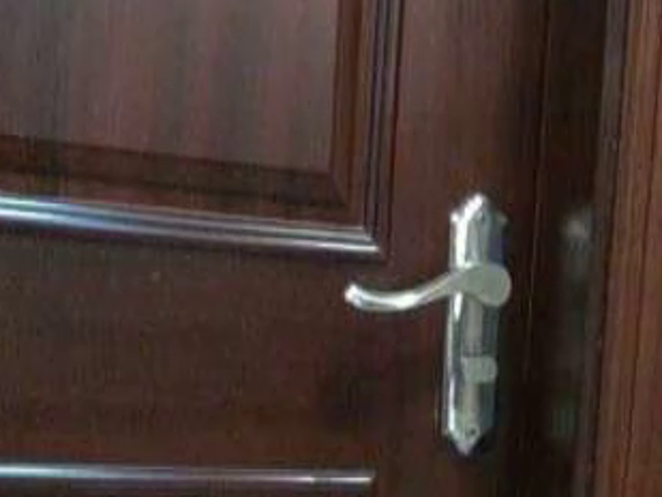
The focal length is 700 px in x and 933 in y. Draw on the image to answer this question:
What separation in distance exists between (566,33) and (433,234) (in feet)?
0.481

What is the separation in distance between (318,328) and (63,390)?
0.175 m

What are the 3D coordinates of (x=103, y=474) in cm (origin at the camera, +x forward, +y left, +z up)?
(49.9, 15.5, -11.8)

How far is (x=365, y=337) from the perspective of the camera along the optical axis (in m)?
0.516

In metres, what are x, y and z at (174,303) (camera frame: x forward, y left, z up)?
(0.504, 0.106, -0.029)

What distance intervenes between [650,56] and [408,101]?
0.568 feet

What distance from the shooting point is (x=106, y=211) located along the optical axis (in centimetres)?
50.1

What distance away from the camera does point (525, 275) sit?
20.36 inches

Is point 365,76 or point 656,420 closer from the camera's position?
point 656,420

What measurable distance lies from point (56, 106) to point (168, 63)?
0.248 feet

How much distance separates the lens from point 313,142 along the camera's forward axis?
0.516 m

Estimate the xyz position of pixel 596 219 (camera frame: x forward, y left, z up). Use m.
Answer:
(0.447, -0.178, 0.015)

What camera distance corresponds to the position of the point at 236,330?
20.00 inches

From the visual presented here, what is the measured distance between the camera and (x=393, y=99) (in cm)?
52.1

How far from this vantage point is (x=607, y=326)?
17.08 inches

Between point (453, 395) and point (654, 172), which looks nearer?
point (654, 172)

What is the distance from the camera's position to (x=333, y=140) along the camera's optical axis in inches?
20.36

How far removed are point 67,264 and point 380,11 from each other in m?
0.256

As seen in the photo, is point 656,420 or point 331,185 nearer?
point 656,420

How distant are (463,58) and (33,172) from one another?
1.007 feet

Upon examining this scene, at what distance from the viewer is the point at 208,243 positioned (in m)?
0.506
